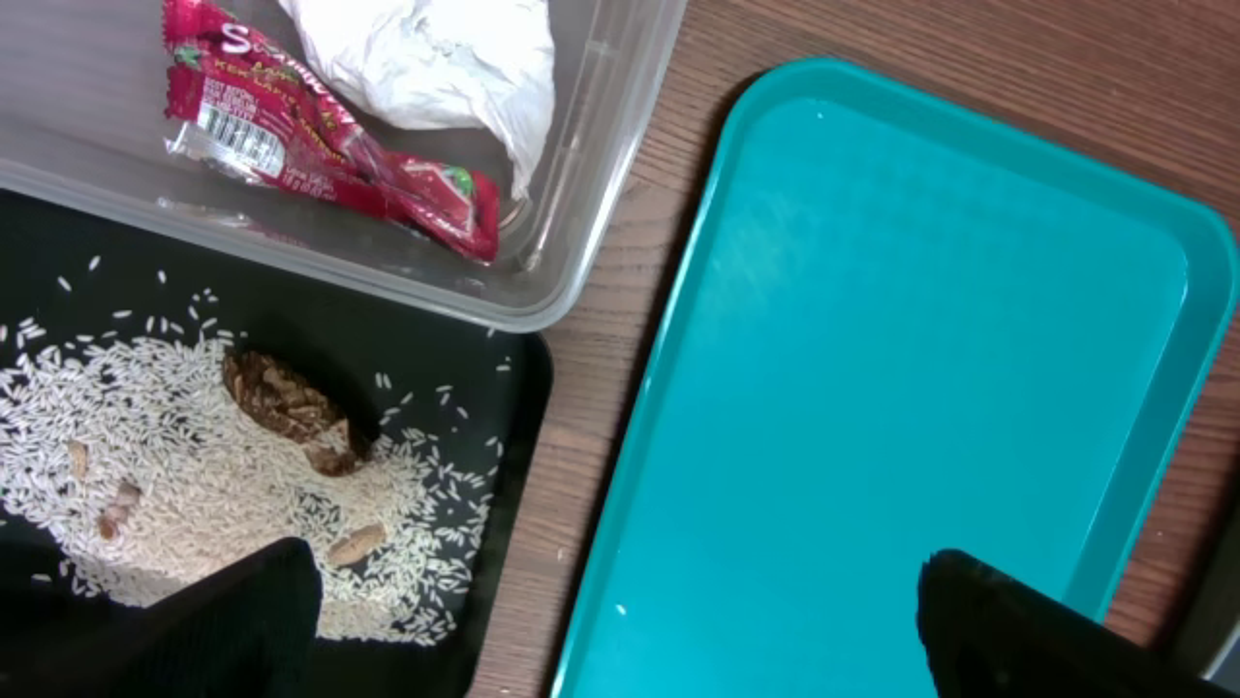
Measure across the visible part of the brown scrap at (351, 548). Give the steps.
Real size ≈ 2.9 cm
Opposite edges: (331, 561), (384, 529)
Size in pixels = √((384 − 331)² + (561 − 529)²) = 62 px
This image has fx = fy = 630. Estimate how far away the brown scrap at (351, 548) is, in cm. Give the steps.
Distance from the camera = focal length × real size / size in pixels = 630 × 2.9 / 62 = 29.5 cm
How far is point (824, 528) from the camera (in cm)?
33.7
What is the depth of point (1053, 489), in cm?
35.6
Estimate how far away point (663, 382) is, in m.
0.309
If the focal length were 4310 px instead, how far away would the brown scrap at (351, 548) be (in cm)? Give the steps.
Distance from the camera = focal length × real size / size in pixels = 4310 × 2.9 / 62 = 201.6 cm
